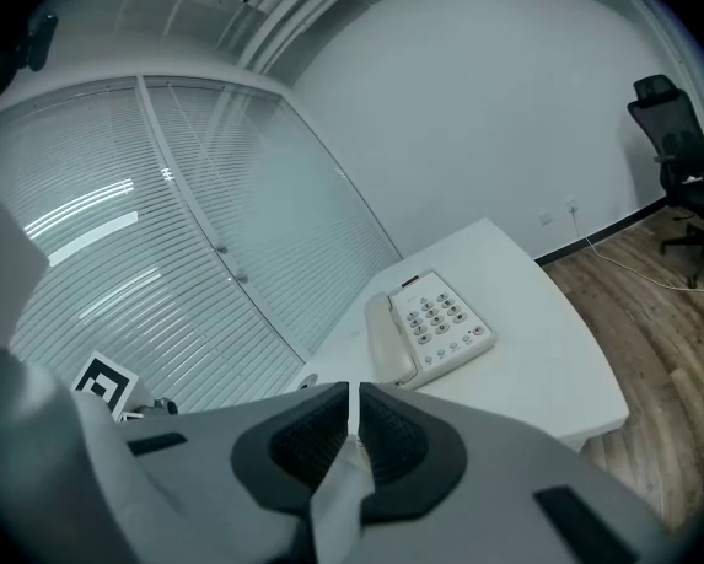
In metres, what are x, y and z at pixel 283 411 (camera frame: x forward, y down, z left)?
(0.062, 0.051, 0.027)

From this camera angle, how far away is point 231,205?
1.772 ft

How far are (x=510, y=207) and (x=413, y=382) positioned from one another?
1.331 m

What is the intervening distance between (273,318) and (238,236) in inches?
11.24

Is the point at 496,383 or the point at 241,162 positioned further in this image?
the point at 241,162

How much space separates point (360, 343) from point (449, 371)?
23.6 cm

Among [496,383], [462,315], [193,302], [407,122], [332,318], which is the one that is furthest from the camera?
[407,122]

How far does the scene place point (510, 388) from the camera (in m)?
0.140

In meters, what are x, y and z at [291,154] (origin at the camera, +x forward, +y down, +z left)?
(0.857, -0.683, 0.320)

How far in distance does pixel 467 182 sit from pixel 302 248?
106.3 cm

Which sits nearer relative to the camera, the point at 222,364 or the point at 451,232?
the point at 222,364

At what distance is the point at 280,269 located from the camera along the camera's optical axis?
60.8cm

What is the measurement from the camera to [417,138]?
0.946 metres

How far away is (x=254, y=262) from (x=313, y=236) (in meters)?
0.301

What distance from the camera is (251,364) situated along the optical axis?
43.8 centimetres

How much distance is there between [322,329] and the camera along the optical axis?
64.7 cm

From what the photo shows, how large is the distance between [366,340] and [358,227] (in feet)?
2.607

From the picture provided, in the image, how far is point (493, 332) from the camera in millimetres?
188

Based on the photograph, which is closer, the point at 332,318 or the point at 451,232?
the point at 332,318

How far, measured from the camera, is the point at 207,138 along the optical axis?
51.8 cm

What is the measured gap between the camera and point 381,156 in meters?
1.068

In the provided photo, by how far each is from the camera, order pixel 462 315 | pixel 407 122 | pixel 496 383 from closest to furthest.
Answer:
pixel 496 383
pixel 462 315
pixel 407 122

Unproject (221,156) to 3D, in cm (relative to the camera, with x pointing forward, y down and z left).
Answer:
(55.3, -48.7, 50.0)
